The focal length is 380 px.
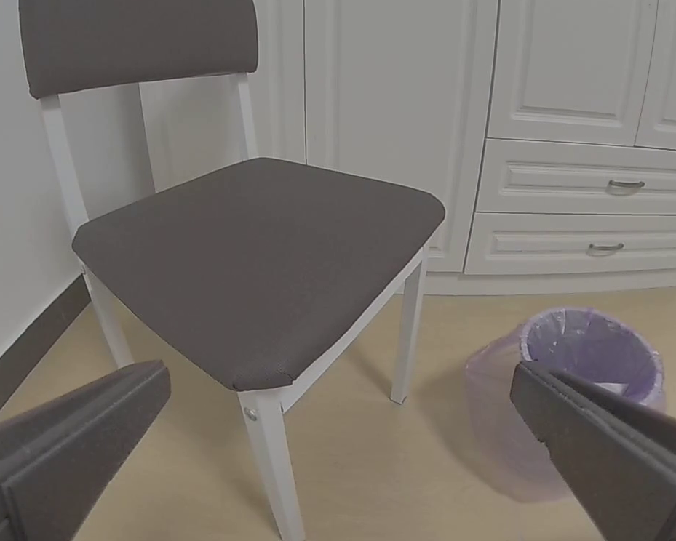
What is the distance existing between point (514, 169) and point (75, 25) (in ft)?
2.844

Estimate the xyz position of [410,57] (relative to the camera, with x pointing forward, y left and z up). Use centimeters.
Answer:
(67.0, -14.8, 42.4)

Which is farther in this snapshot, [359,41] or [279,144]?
[279,144]

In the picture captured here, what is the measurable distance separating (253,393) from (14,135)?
2.588ft

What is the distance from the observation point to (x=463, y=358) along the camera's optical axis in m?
0.845

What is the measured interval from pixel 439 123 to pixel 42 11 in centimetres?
72.8

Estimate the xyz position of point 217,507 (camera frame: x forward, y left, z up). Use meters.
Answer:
(0.567, 0.189, -0.393)

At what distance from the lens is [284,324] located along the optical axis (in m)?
0.304

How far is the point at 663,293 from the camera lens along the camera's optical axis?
0.965 meters

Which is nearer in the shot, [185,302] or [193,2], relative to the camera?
[185,302]

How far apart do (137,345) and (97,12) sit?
723 mm

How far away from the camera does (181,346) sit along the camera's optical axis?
283 millimetres

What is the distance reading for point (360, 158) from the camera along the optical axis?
0.807m

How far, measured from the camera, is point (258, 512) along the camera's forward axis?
0.568 m

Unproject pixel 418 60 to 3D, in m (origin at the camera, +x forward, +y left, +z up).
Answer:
(0.671, -0.167, 0.418)

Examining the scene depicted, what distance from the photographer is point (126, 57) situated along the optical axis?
0.397 meters

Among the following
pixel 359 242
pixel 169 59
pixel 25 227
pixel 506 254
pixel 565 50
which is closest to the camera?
pixel 359 242

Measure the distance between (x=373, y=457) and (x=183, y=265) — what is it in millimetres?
493

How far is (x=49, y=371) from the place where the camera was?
749mm

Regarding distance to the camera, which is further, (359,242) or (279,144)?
(279,144)

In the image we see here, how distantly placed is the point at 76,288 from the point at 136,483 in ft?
1.803

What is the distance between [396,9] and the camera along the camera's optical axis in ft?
2.012

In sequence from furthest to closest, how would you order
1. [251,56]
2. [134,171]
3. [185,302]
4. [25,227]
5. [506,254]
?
1. [134,171]
2. [506,254]
3. [25,227]
4. [251,56]
5. [185,302]
